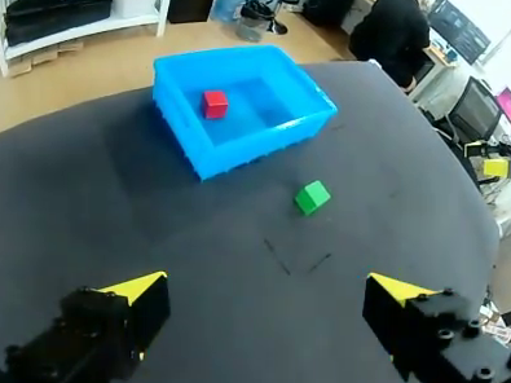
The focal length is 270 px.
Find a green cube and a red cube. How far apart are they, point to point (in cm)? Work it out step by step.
Green cube: pixel (315, 194), depth ≈ 34.8 cm
Red cube: pixel (215, 101), depth ≈ 36.3 cm
Gap across the image ≈ 18.5 cm
Depth gap = 36.3 - 34.8 = 1.5 cm
Total distance = √(gap across the image² + depth gap²) = √(18.5² + 1.5²) = 18.6 cm
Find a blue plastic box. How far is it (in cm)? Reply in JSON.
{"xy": [277, 108], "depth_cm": 45.4}
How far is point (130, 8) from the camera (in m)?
1.292
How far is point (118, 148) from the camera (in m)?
0.307
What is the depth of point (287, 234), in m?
0.336
